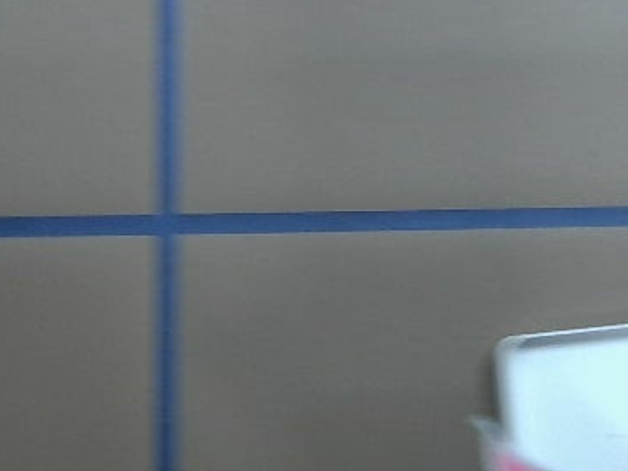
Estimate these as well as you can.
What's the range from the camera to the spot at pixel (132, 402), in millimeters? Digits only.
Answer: 371
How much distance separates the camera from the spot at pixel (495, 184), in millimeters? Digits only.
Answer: 399
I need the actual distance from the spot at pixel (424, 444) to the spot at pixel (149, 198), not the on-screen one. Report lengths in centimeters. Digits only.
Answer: 17.6
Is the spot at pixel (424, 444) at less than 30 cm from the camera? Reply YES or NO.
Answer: NO
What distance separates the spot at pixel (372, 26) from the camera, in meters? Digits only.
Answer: 0.403
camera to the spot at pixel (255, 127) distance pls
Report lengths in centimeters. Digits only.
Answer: 39.2
